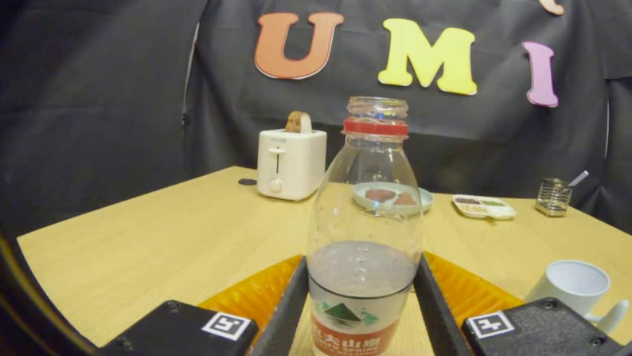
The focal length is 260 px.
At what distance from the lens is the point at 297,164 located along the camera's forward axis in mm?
558

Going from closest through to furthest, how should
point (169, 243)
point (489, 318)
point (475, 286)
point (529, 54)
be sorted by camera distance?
point (489, 318) < point (475, 286) < point (169, 243) < point (529, 54)

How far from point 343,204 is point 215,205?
43.9 cm

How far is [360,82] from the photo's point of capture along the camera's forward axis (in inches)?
30.62

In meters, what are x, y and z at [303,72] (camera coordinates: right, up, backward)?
(-0.052, 0.396, -0.804)

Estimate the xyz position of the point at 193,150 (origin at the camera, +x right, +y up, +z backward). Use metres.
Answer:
(-0.479, 0.109, -0.934)

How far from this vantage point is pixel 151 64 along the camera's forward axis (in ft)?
2.30

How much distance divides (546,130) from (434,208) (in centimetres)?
67.6

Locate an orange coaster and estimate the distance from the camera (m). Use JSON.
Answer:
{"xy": [249, 292], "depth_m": 0.109}

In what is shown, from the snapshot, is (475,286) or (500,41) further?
(500,41)

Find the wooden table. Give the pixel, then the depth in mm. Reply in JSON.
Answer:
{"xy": [161, 244], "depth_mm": 327}

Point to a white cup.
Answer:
(575, 288)

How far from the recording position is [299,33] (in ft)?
2.59

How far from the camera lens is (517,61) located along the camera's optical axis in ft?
2.19

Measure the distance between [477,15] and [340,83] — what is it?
661 mm

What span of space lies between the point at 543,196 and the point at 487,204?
202mm

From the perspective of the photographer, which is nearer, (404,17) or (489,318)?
(489,318)

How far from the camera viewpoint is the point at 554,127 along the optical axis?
26.80 inches

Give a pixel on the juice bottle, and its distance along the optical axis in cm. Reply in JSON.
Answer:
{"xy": [364, 236], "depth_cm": 10.9}

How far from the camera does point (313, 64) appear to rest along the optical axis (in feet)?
2.61

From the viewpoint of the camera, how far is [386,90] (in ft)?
2.52
